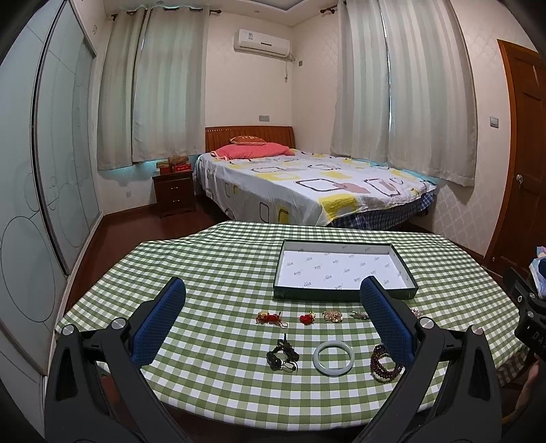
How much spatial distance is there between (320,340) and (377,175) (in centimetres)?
145.3

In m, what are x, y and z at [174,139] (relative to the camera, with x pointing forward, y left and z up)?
(2.146, 1.152, 0.947)

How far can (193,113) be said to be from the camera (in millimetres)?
2158

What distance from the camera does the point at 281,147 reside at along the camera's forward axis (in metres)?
2.491

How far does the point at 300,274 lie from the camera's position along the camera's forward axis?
502 mm

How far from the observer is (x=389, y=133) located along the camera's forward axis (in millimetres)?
1739

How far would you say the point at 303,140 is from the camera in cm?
293.7

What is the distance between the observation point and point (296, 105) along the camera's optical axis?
286.0cm

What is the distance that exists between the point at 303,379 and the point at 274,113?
3184 mm

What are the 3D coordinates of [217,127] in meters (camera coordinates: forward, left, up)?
(2.474, 0.721, 1.201)

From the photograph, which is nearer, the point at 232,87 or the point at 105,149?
the point at 105,149

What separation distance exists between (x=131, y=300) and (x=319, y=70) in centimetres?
309.8

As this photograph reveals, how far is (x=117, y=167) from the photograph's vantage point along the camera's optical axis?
186.5 cm

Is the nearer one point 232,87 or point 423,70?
point 423,70

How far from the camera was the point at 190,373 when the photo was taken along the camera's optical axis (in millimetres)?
246

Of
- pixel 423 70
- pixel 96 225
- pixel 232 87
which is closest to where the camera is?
pixel 423 70

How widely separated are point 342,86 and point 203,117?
5.509 feet
